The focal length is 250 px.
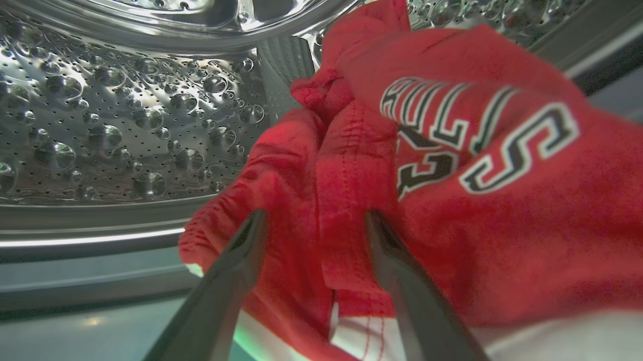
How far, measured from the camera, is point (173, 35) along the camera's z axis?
261mm

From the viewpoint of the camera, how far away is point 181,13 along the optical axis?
0.254 m

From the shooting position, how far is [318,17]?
262mm

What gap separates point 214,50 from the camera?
275 millimetres

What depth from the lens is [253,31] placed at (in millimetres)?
276
